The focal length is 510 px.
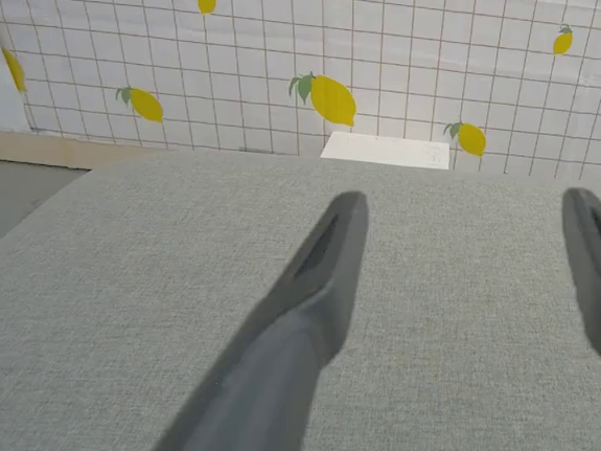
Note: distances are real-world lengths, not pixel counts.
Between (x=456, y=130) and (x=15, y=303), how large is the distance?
73.7cm

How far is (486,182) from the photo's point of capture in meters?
0.399

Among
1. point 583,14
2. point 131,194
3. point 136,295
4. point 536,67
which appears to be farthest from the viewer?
point 536,67

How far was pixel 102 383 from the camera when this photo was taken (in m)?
0.272

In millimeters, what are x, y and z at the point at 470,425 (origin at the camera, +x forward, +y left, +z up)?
(224, -73, -88)

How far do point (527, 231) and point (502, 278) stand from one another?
0.058m

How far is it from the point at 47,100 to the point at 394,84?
0.647 m

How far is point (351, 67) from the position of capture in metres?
0.878

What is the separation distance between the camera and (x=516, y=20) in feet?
2.473

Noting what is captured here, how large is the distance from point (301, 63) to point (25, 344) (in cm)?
69.9

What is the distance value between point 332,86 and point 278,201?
1.869 feet

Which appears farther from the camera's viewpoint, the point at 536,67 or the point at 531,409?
the point at 536,67

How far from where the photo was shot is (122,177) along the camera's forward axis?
17.84 inches

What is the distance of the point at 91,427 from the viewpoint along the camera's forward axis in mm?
253

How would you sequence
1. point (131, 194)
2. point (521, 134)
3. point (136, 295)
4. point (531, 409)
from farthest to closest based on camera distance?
point (521, 134) > point (131, 194) > point (136, 295) > point (531, 409)

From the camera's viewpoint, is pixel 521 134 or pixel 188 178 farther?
pixel 521 134

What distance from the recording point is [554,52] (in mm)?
765

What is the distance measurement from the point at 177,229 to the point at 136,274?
0.046m

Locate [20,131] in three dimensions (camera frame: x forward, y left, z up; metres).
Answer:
(1.134, 0.526, 0.187)

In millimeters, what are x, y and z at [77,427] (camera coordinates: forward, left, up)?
(254, 90, -84)

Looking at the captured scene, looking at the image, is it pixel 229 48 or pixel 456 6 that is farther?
pixel 229 48

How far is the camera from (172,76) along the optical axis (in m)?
0.978

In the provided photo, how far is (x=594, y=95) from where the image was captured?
78.4 centimetres
